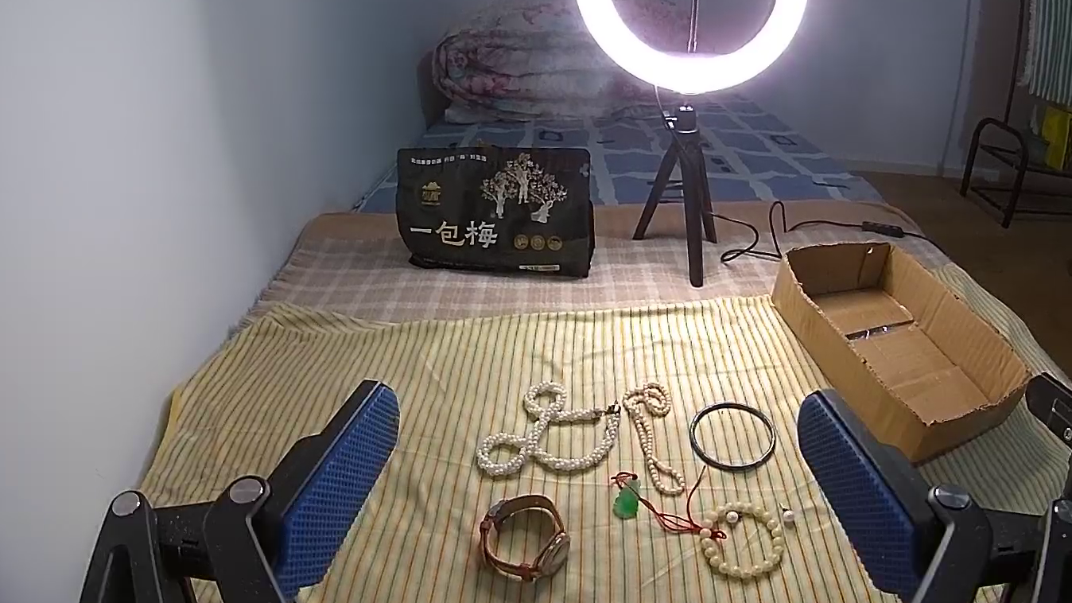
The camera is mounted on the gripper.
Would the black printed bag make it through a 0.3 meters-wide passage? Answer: yes
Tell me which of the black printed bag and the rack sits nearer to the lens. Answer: Closer: the black printed bag
